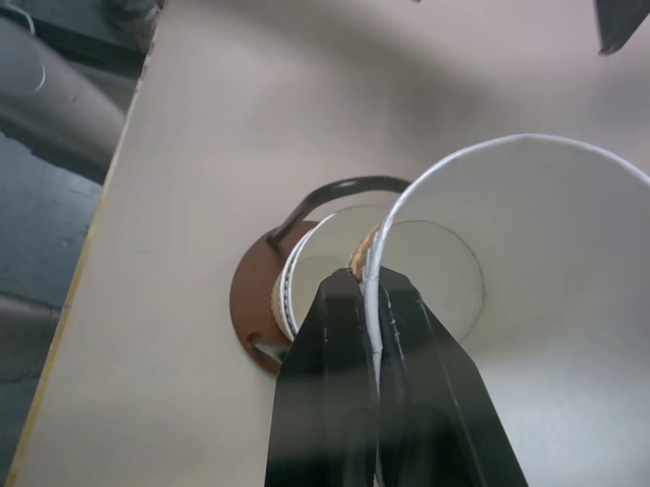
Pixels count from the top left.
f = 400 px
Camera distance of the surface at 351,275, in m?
0.08

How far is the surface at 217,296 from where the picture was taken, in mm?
268

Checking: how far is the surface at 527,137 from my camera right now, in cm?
7

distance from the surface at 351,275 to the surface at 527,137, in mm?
42

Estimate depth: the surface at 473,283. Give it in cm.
15

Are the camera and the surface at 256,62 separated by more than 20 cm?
Yes

